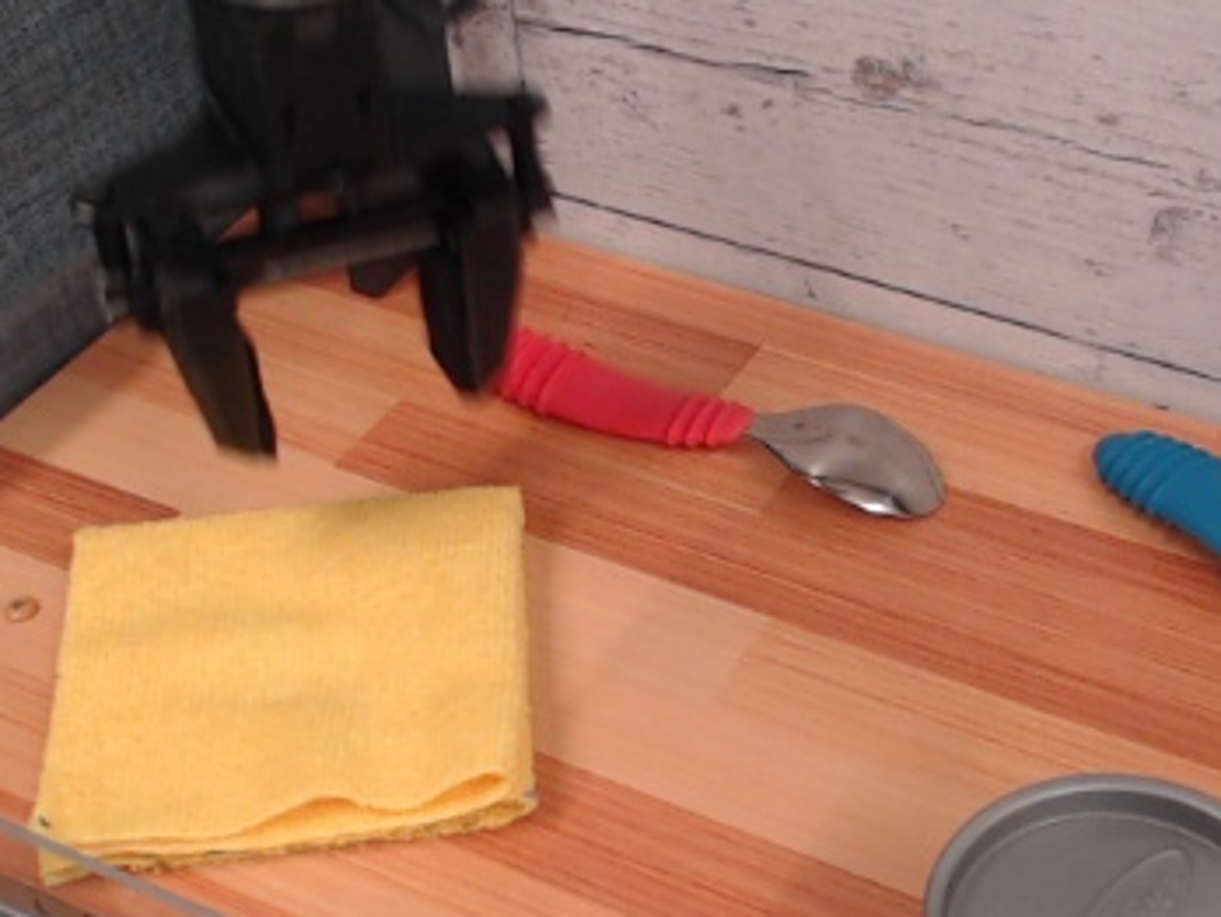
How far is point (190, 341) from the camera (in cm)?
45.6
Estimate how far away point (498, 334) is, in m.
0.499
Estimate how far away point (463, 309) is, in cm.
49.4
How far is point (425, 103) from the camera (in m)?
0.472
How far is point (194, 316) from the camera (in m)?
0.453
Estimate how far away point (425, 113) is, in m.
0.469
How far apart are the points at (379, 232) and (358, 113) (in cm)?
3.4
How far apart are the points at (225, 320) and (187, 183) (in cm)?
3.0
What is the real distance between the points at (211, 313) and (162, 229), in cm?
2.0
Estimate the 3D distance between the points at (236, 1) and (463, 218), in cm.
7.3
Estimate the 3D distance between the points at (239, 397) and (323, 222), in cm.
4.3
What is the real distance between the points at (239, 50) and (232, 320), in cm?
5.7
